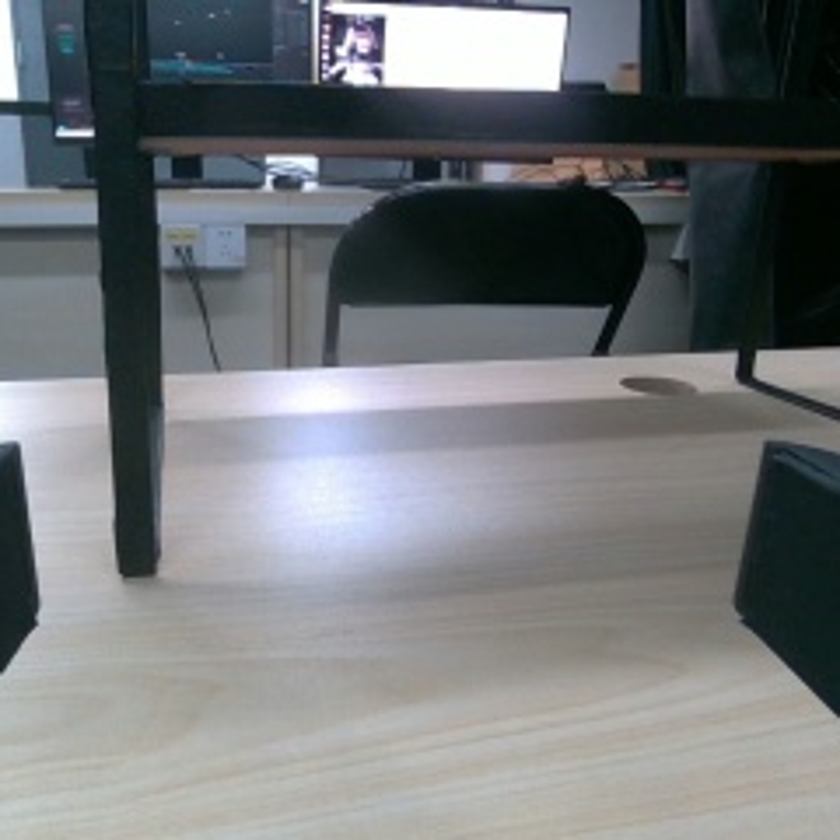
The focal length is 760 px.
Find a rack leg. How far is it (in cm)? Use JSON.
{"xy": [134, 351], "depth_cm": 22.8}
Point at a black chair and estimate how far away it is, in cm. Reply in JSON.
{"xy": [488, 264], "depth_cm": 100.6}
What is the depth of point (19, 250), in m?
1.376
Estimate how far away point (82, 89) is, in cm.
168.6
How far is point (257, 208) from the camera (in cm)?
149.9
